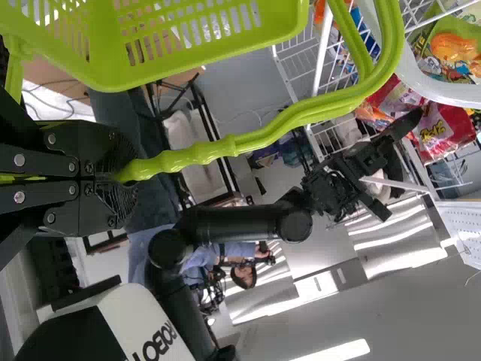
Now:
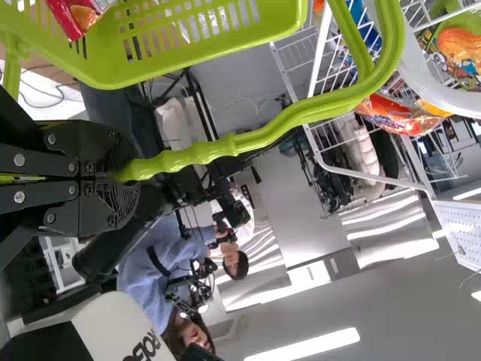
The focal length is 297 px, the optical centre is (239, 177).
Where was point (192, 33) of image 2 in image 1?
moved
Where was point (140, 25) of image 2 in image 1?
moved
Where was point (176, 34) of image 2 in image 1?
moved
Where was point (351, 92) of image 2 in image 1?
moved
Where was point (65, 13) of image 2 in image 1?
moved
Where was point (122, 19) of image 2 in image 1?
moved
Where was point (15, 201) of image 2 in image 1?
on the gripper
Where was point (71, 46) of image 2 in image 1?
moved
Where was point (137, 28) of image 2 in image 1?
moved
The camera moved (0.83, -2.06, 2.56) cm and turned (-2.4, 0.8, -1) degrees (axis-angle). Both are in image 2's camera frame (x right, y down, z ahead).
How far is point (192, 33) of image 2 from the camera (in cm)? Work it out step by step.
Match in image 1: it moved, so can't triangulate
Depth by eye ≈ 33.3 cm
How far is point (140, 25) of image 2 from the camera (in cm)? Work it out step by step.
Match in image 1: it moved, so can't triangulate
Depth by eye ≈ 33.3 cm
